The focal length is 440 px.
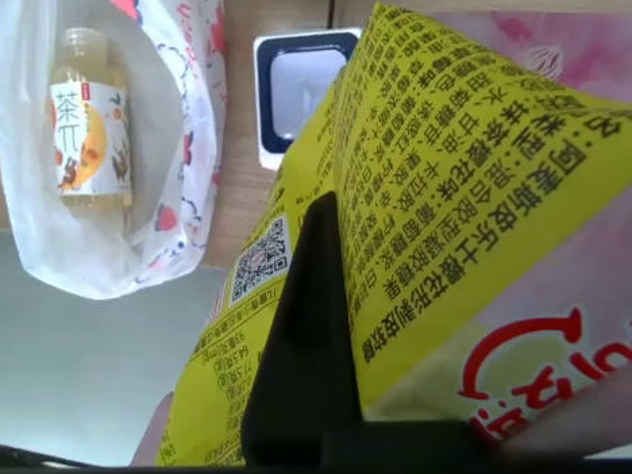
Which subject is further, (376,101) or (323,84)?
(323,84)

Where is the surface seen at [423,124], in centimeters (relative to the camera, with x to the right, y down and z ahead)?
(1.9, -2.0, 7.8)

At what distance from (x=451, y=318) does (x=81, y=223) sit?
450 mm

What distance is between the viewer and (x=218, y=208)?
45.5cm

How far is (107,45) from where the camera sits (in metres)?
0.444

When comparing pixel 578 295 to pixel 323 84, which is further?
pixel 323 84

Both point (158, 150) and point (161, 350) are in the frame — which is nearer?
point (158, 150)

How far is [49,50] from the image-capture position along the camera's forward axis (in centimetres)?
43.0

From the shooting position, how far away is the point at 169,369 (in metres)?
1.393

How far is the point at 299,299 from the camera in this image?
8.6 centimetres

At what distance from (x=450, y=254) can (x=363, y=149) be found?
0.035 m

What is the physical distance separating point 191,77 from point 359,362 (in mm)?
358

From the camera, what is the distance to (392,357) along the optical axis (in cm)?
6.8

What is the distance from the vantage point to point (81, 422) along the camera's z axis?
5.110 feet

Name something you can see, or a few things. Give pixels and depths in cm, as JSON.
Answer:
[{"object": "scanner", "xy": [296, 95], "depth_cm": 35.1}, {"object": "snack bag", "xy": [520, 251], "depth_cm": 5.7}]

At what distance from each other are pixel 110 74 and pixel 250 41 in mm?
149

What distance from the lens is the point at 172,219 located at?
45.5cm

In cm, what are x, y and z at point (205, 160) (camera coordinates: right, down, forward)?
(-9.4, -6.6, 37.9)
